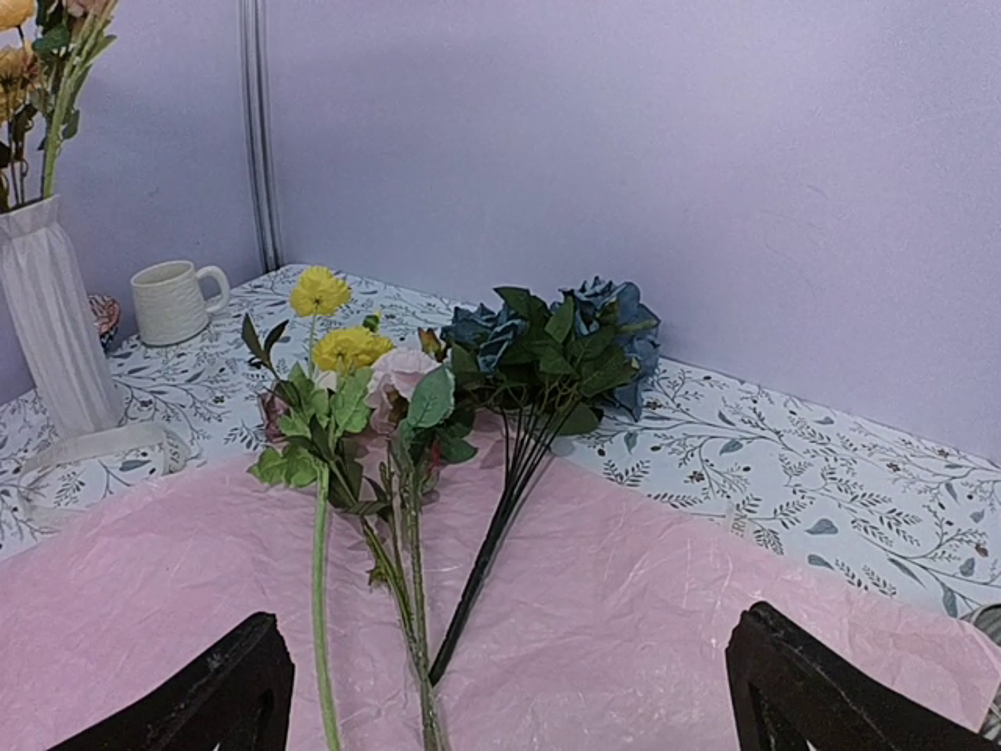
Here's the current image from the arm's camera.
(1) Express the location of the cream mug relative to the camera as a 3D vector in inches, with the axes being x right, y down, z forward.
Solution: (-16.3, -3.1, 22.7)
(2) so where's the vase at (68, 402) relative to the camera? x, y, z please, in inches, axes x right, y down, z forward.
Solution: (-16.3, 1.1, 15.3)
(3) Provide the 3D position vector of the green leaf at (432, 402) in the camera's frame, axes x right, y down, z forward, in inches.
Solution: (-2.1, 0.9, 16.1)
